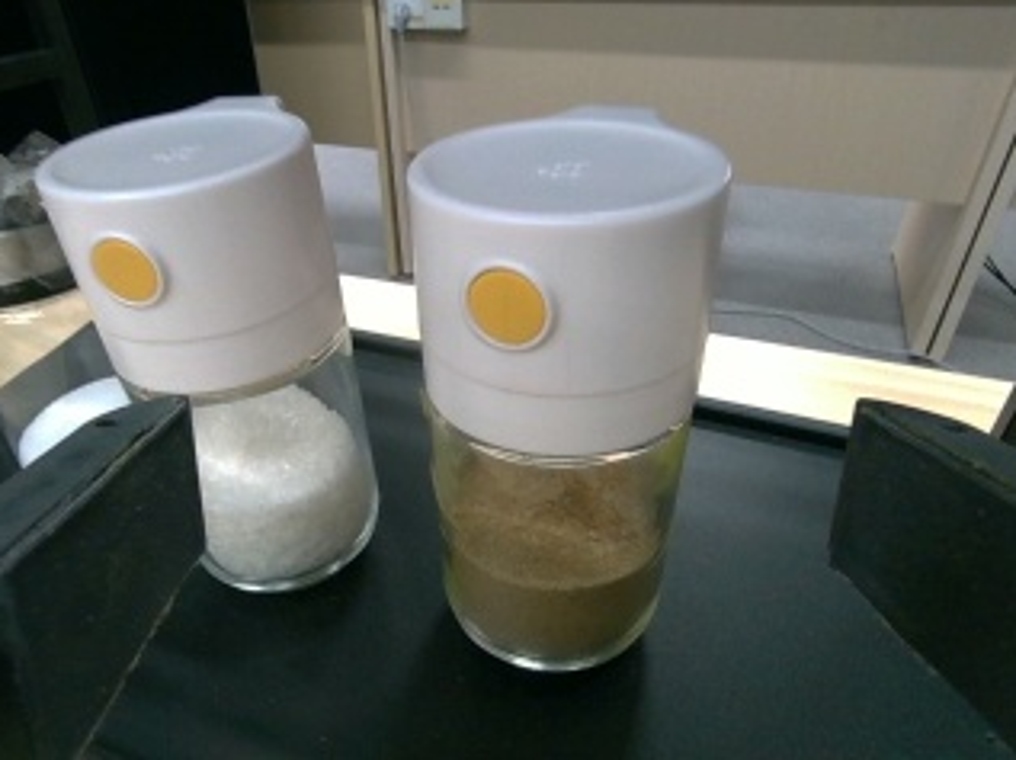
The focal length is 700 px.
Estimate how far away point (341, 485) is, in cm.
19.5
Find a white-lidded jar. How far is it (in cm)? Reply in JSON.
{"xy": [181, 194], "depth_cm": 13.5}
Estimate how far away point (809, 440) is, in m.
0.255
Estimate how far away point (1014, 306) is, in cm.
155.2
